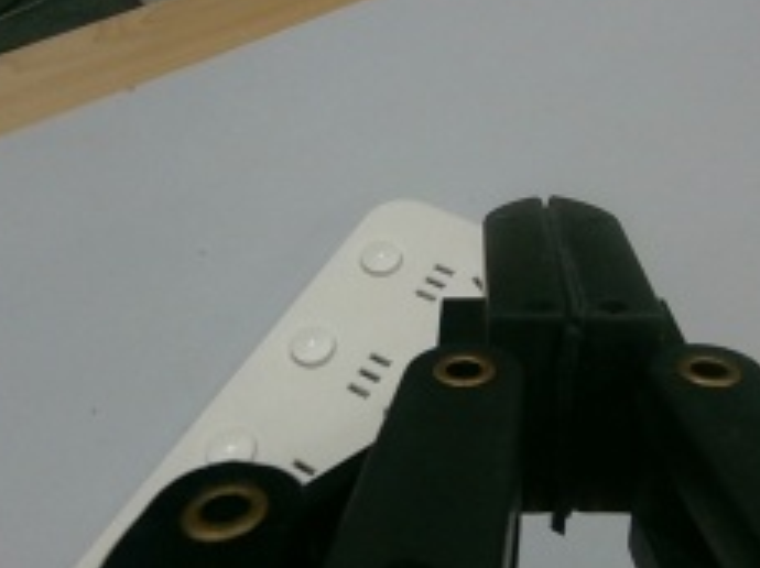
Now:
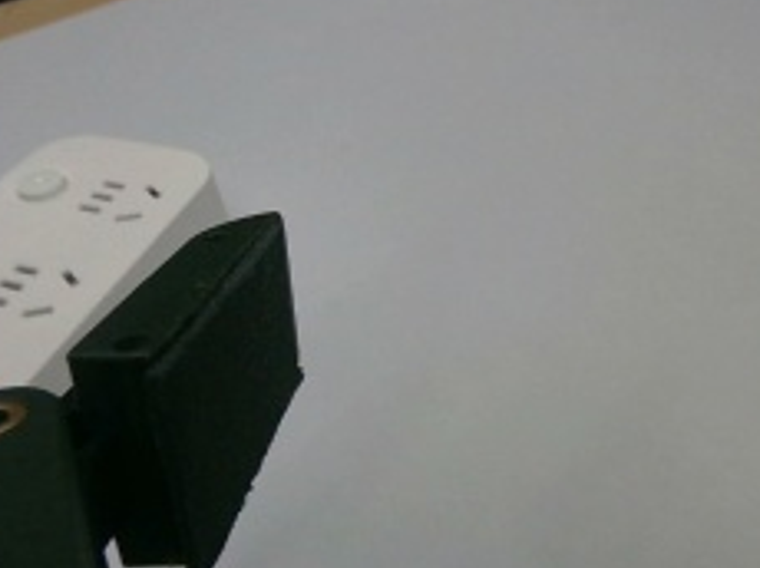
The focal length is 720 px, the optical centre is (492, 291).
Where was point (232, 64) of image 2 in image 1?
[514, 89]
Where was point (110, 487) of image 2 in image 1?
on the gripper
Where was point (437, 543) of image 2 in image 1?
out of view
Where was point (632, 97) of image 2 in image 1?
out of view
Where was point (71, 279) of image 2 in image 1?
hidden
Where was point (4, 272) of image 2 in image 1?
[363, 358]
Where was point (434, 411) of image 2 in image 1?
hidden
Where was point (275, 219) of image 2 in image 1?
on the gripper
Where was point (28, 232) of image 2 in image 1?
[376, 314]
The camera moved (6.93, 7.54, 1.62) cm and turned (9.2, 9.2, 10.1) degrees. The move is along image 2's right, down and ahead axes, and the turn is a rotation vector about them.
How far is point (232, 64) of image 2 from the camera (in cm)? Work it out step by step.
Same point in image 1: (514, 89)
Lens distortion: small
Without the rotation = (514, 89) rotated by (-9.2, -9.2, -10.1) degrees = (374, 217)
Parallax in y = 217 - 64 = 153 px
Pixels from centre = 217 - 291 = -74 px
Depth = (focal length × move down - pixels from centre × move ahead) / parallax = (720 × 7.54 - (-74) × 1.62) / 153 = (5428.8 - (-119.88)) / 153 = 5548.68 / 153 = 36.3 cm
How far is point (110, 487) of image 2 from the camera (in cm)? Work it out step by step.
Same point in image 1: it moves with the camera, so can't triangulate
Depth ≈ 7.4 cm
